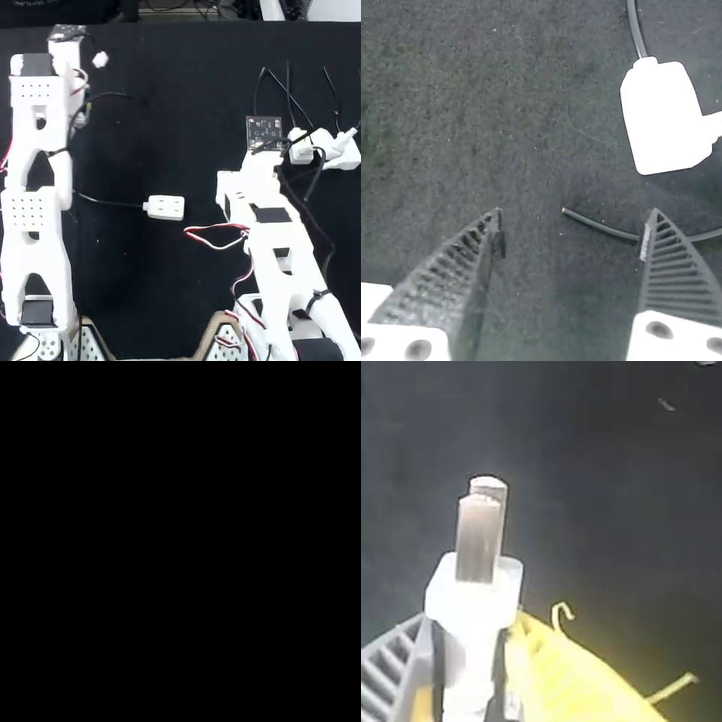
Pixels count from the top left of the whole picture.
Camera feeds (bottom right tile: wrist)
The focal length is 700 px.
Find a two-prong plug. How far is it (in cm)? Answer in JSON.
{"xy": [475, 594], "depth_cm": 11.9}
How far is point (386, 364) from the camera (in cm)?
15.3
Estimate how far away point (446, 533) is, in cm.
16.4
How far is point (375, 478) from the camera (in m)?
0.160
